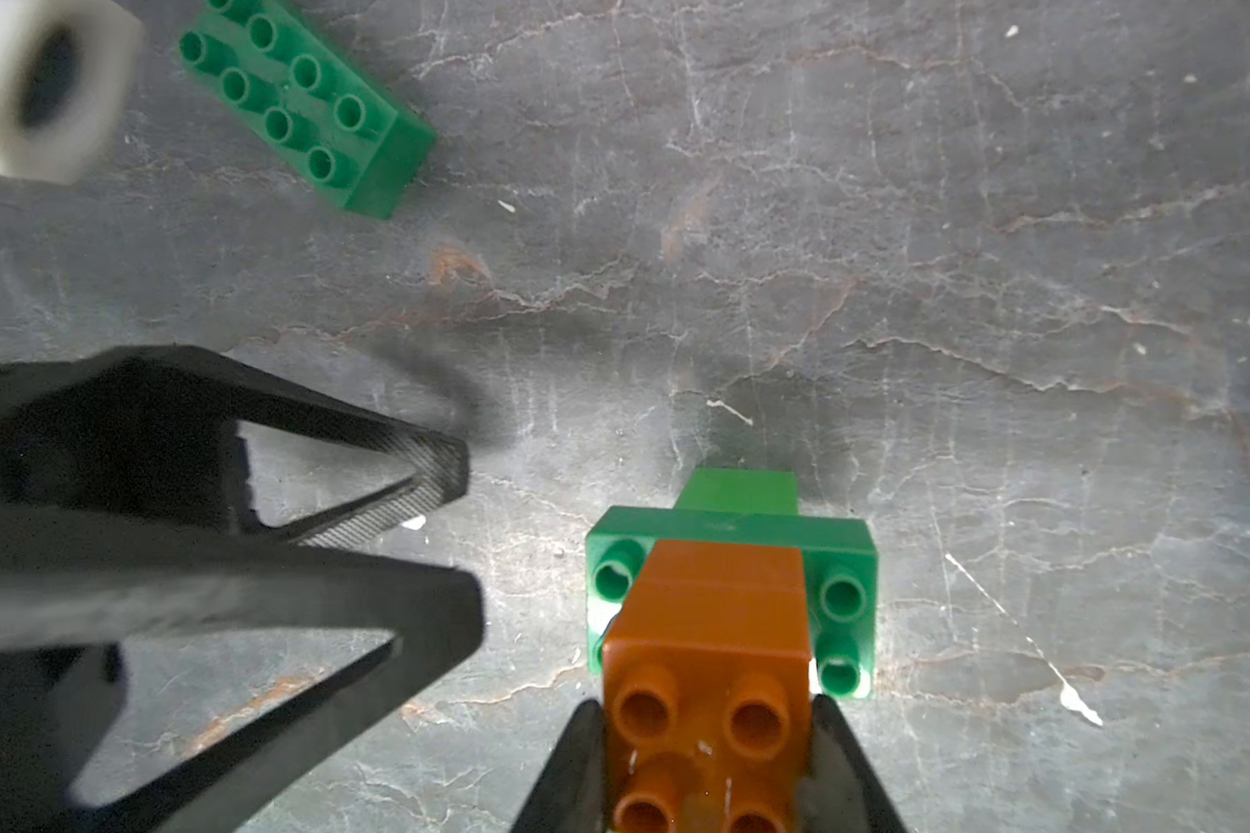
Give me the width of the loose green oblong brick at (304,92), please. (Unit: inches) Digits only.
1.2
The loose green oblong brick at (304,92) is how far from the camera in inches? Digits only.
6.2
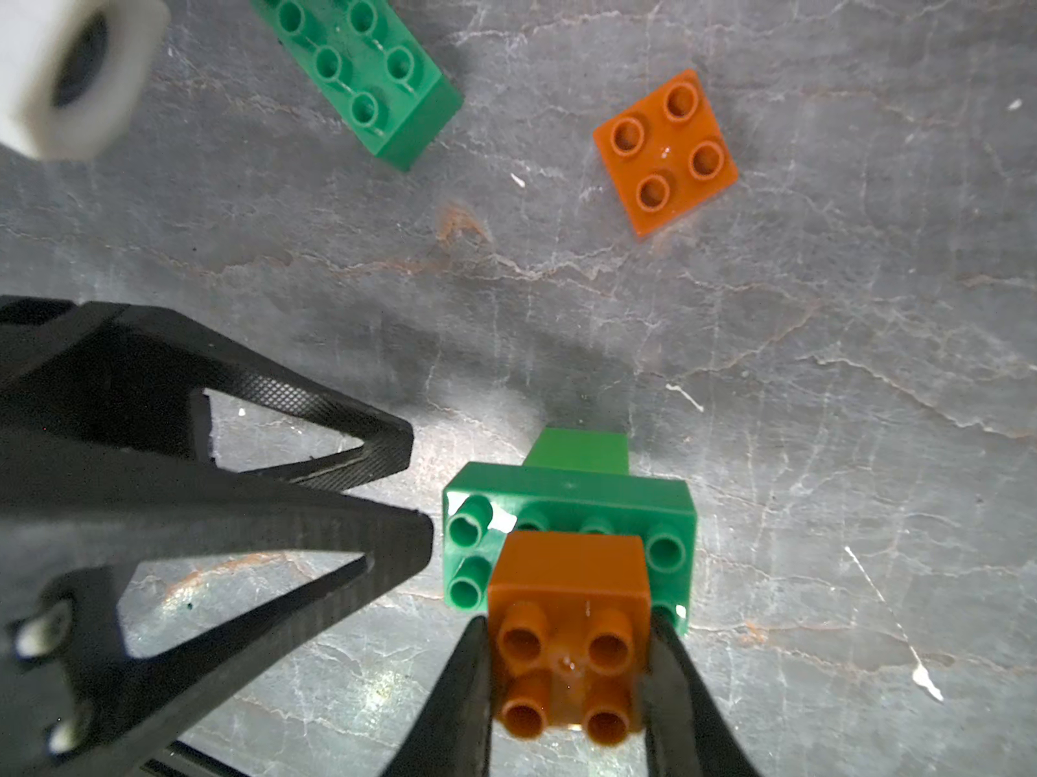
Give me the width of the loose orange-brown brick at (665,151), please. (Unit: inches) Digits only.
1.3
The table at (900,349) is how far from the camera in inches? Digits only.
5.6
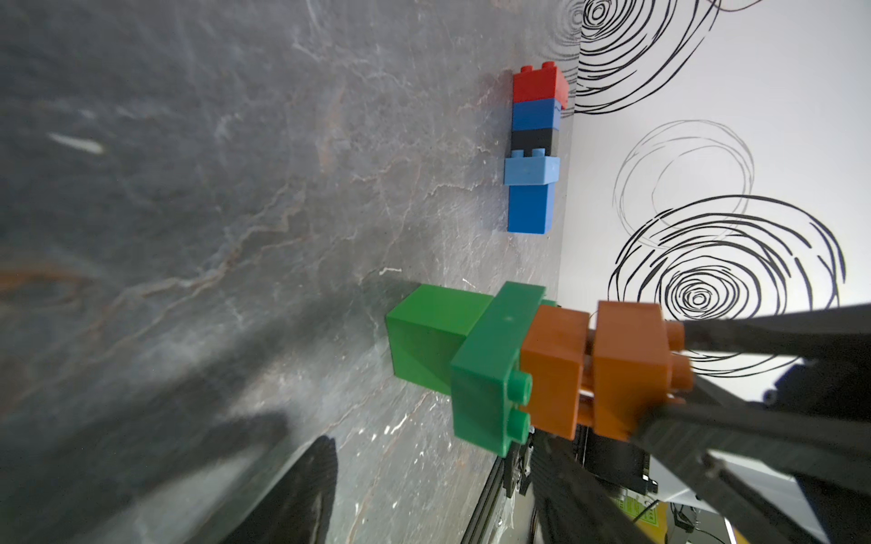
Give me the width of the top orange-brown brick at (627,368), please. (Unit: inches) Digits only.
1.1
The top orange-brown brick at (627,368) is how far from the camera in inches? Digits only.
3.4
